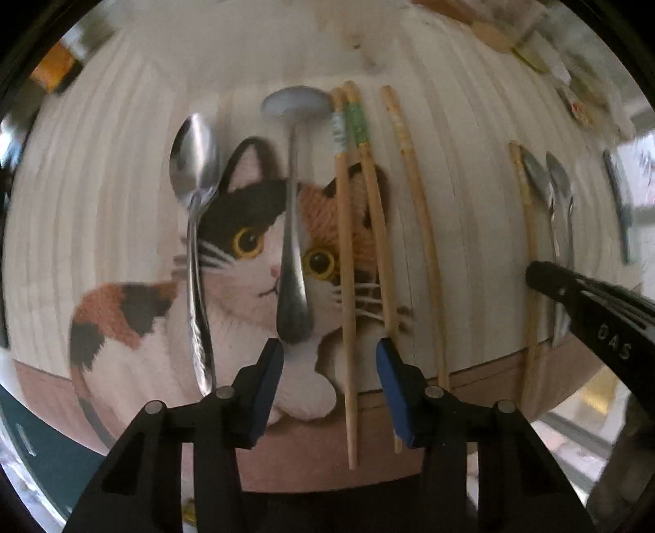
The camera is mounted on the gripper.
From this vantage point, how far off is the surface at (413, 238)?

Around 5.2 in.

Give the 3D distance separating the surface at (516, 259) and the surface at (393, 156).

Around 4.2 in.

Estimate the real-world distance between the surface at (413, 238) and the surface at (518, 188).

Around 4.0 in.

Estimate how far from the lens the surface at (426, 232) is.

Around 5.2 in.

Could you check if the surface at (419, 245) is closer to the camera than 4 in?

No.

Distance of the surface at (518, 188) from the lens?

Around 5.4 in.

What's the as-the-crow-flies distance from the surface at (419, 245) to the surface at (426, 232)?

Around 0.4 in.

